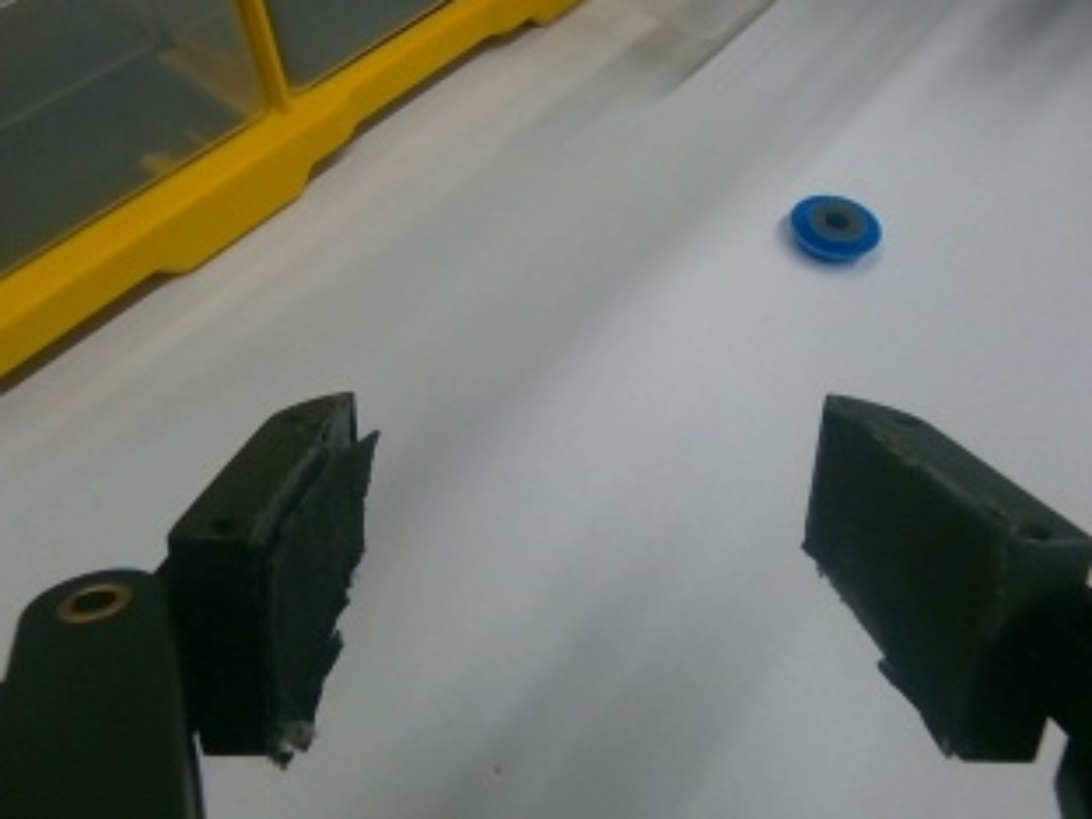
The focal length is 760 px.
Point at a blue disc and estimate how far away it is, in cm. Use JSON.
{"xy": [834, 225], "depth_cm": 25.4}
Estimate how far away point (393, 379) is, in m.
0.226
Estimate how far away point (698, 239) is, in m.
0.256
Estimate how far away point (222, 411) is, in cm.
22.1
